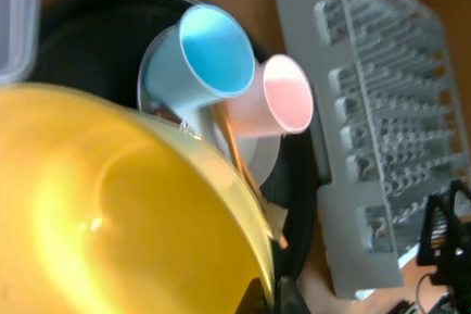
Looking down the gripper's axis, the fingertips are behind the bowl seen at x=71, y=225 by 0.037 m.
